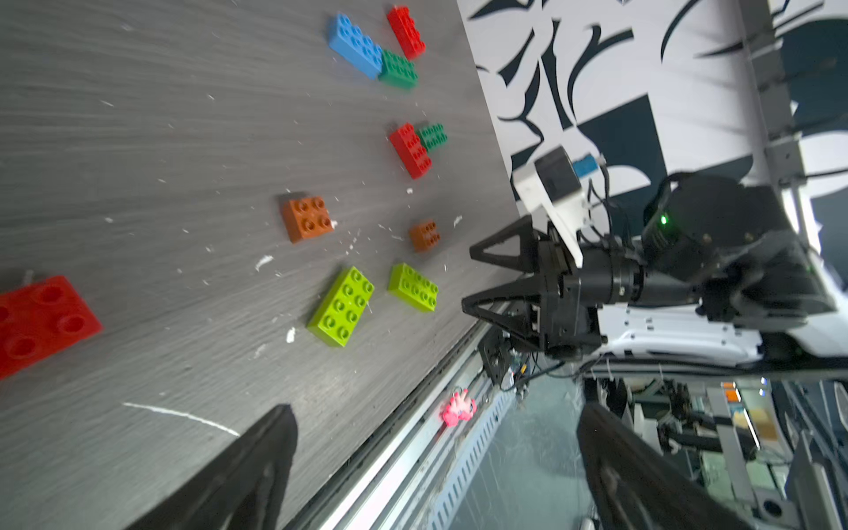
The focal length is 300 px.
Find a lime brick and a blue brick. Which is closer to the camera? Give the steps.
Lime brick: at (337, 317), depth ~ 26.2 cm
Blue brick: at (351, 45), depth ~ 34.2 cm
Comparison: 26.2 < 34.2
Closer: lime brick
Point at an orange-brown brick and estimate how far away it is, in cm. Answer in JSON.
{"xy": [304, 212], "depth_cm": 25.4}
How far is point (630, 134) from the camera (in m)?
0.622
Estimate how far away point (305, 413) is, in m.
0.242
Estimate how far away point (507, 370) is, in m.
0.501
